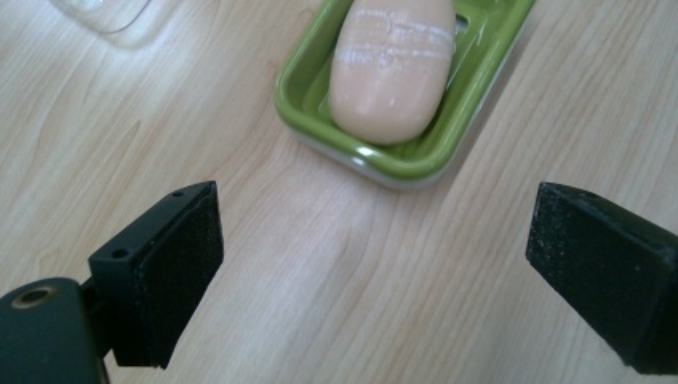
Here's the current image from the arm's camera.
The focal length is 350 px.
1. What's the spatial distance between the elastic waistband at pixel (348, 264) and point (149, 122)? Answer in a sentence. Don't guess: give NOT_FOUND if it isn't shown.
NOT_FOUND
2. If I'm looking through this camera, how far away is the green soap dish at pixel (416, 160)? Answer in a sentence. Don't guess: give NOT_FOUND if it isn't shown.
I'd say 15.3 centimeters.
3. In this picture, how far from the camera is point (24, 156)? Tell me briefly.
Somewhere near 23.8 centimeters.
